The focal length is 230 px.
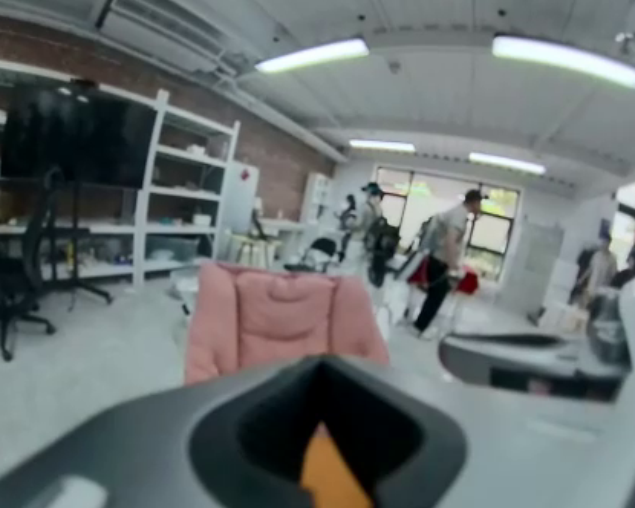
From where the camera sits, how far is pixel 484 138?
2.645 m

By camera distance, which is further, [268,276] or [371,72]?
[371,72]

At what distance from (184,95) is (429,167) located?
4.746 metres

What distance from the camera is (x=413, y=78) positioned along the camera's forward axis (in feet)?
6.886

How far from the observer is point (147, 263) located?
6.874 ft

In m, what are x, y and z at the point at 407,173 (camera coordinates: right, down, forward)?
(2.050, -1.810, 4.838)

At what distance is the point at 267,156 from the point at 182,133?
1.546 metres

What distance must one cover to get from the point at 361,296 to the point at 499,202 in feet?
16.646

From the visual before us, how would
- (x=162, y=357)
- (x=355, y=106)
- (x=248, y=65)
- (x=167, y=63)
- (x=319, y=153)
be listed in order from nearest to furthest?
(x=162, y=357)
(x=167, y=63)
(x=248, y=65)
(x=355, y=106)
(x=319, y=153)

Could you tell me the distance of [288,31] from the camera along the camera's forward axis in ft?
5.557

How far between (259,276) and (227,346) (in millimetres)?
259

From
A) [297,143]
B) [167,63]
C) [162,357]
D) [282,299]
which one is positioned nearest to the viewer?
[282,299]

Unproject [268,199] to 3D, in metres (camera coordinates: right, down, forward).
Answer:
(-0.884, -0.978, 4.024)

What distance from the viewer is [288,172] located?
14.070 ft

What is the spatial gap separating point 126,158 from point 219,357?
1888 mm

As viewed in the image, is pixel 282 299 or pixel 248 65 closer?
pixel 282 299

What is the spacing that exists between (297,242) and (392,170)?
2.884 m

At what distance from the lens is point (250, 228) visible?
3.161 m

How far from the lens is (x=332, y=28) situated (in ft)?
5.184

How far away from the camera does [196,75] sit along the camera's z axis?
2.173m

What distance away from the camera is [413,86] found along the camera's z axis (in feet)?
7.389

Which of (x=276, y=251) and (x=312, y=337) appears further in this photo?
(x=276, y=251)

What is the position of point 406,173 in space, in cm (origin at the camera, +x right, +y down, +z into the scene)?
(201.8, -181.3, 485.1)
